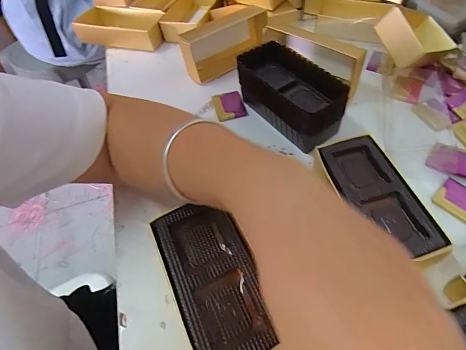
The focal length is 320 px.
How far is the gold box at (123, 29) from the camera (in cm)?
46.9
